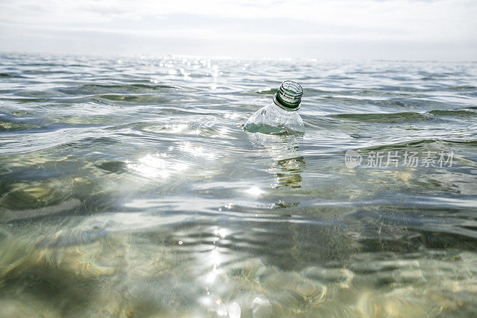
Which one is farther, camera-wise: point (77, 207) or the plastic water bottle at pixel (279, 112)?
plastic water bottle at pixel (279, 112)
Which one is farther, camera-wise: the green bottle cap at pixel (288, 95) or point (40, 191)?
green bottle cap at pixel (288, 95)
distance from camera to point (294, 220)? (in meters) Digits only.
0.305
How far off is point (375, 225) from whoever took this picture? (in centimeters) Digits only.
30.2
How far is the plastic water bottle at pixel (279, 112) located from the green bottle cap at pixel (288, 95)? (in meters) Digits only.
0.080
